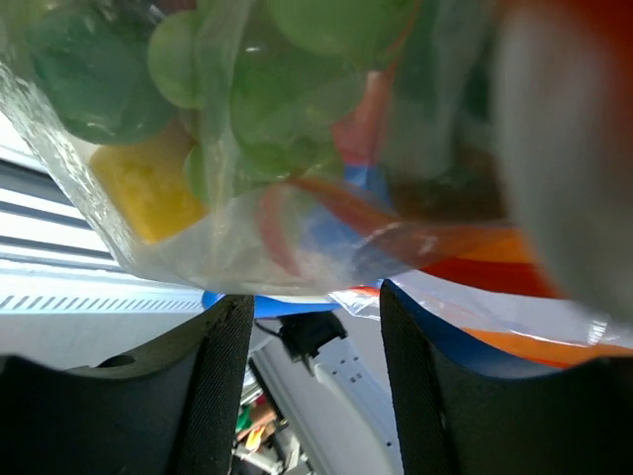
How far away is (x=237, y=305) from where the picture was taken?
121mm

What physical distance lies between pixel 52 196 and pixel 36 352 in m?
0.23

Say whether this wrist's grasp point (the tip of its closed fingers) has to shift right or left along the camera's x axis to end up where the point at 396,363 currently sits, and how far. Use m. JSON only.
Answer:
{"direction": "right", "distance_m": 0.026}

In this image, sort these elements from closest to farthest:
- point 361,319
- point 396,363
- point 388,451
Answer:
point 396,363 < point 388,451 < point 361,319

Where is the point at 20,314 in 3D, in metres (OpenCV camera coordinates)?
(-0.256, 0.066, 0.332)

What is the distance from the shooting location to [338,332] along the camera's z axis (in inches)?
22.28

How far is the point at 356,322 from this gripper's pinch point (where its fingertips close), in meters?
0.77

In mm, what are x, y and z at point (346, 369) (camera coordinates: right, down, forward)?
(41, 176, 516)

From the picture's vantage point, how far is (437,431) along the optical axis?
0.08 meters

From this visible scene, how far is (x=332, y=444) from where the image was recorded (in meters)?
0.84

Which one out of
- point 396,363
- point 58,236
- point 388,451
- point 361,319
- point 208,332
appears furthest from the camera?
point 361,319

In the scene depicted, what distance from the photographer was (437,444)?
7.6cm

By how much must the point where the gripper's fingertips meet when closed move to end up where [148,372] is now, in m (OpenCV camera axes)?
(-0.026, 0.005, -0.086)

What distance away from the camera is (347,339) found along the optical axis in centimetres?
55.4

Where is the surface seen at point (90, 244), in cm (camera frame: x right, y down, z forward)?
(-18.2, 0.5, 31.0)

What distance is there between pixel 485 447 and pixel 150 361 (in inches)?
2.40

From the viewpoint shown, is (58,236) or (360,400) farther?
(360,400)

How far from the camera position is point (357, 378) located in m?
0.51

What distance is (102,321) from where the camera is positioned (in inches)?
16.38

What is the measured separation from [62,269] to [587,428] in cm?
36.4

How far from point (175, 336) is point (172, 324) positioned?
47.4cm

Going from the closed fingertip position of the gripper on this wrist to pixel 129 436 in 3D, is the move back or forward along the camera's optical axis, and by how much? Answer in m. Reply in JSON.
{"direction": "back", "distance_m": 0.092}

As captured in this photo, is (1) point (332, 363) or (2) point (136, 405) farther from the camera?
(1) point (332, 363)

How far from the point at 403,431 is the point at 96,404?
0.09 metres

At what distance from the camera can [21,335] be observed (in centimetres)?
35.8

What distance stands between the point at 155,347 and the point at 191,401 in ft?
0.05
